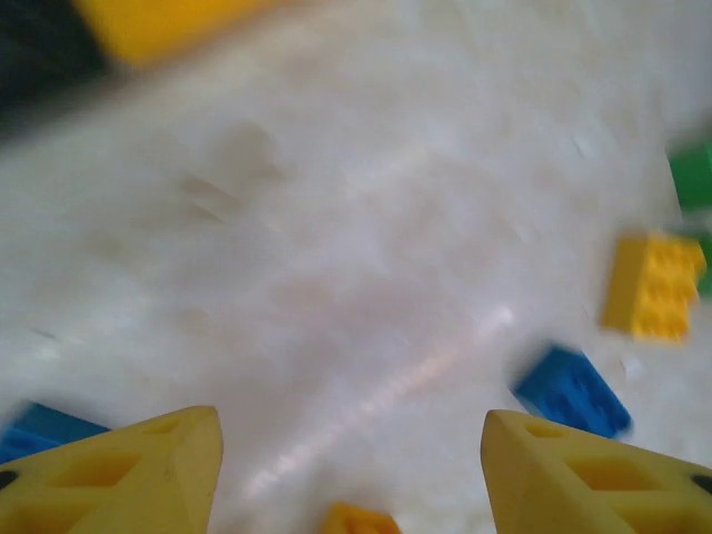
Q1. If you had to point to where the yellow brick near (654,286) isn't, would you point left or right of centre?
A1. Left.

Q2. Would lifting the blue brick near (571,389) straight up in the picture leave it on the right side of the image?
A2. Yes.

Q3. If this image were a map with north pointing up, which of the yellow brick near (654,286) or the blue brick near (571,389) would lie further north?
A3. The yellow brick.

